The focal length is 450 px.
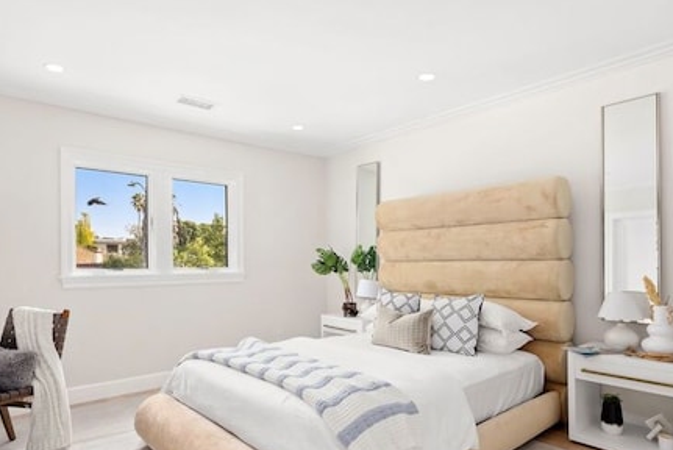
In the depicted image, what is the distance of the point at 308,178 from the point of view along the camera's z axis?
5.52m

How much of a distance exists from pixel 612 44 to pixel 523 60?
0.52 metres

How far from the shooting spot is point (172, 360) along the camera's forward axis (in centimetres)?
427

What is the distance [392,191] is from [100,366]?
3231 millimetres

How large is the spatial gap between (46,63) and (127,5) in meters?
1.07

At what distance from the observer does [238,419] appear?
2163mm

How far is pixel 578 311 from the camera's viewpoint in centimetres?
329

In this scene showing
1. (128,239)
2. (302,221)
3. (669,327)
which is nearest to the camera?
(669,327)

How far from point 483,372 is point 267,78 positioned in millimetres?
2548

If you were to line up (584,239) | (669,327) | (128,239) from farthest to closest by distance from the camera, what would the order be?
1. (128,239)
2. (584,239)
3. (669,327)

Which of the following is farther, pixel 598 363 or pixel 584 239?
pixel 584 239

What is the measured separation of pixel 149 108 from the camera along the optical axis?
13.1ft

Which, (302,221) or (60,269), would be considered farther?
(302,221)

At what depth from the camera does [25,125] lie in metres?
3.69

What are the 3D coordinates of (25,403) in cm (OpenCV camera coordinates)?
(-195, 113, 272)

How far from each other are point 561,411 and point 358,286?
2.18 m

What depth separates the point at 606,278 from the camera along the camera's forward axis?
3.12m

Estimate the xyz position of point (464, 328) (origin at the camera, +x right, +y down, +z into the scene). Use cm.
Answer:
(89, 73, 307)

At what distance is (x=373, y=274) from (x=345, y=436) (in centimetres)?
312

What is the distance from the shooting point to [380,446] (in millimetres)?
1810

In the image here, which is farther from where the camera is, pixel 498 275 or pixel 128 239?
pixel 128 239

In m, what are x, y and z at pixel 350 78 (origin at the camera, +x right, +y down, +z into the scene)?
(0.11, -1.08, 3.46)

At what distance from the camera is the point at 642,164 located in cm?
303
